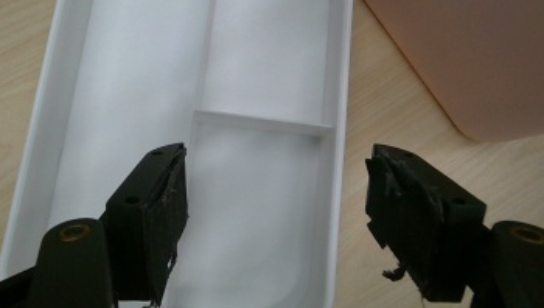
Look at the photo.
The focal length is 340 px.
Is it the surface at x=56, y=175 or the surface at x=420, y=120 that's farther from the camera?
surface at x=420, y=120
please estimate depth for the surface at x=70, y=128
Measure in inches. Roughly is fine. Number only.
7
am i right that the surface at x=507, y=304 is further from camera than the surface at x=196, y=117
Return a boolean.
false
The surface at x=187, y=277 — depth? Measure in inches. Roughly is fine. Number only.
7
